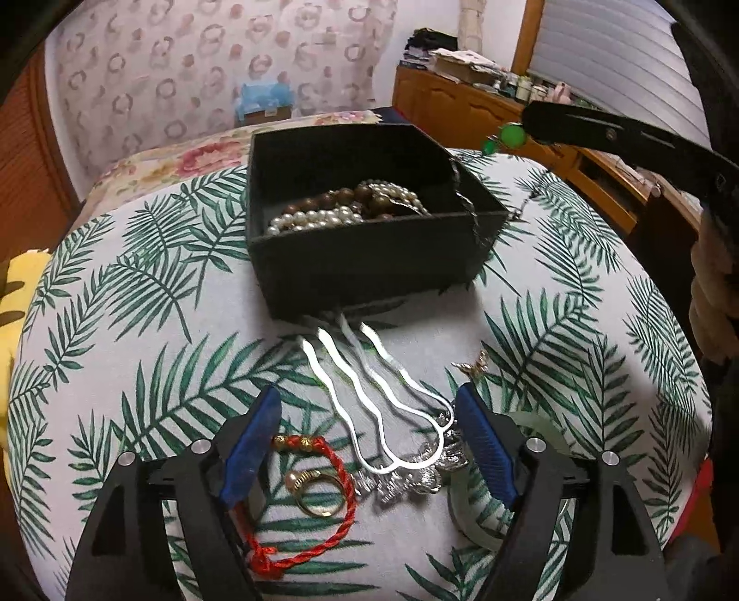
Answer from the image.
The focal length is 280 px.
1. Of the wooden cabinet located at 462,109 and the black box located at 370,264, which has the smaller depth?
The black box
2. How far back from the lens is the silver ornament located at 416,476?
10.9 cm
3. How far does the camera sit from the silver wavy-pronged hairpin located at 363,397?
12.8 cm
4. Which is closer: point 309,518, point 510,332?
Point 309,518
